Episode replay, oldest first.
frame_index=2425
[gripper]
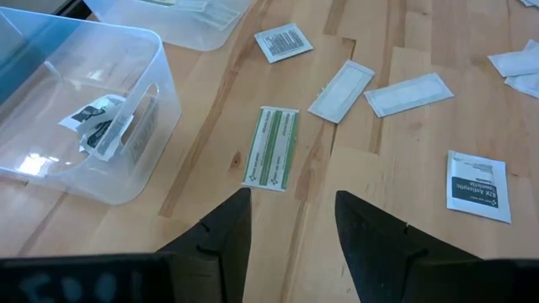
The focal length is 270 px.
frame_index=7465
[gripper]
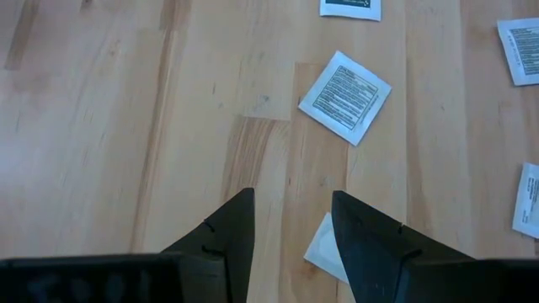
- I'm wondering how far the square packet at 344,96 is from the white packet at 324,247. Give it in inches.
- Just about 4.3 inches.
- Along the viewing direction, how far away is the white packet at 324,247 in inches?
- I'd estimate 7.2 inches.
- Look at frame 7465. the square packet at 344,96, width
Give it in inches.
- 2.0 inches wide.
